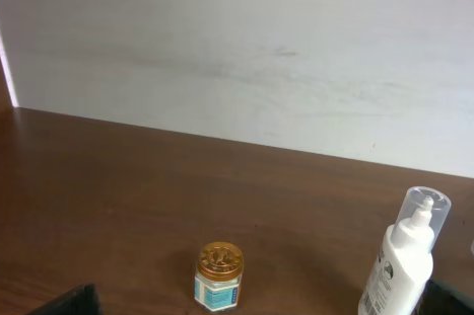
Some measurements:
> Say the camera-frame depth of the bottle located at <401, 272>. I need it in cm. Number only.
23.1
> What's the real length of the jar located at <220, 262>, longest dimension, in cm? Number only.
6.0
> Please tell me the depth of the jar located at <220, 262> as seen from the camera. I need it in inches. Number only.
10.9
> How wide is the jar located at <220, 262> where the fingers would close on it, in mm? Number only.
38
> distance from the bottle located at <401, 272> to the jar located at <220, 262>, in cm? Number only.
14.0
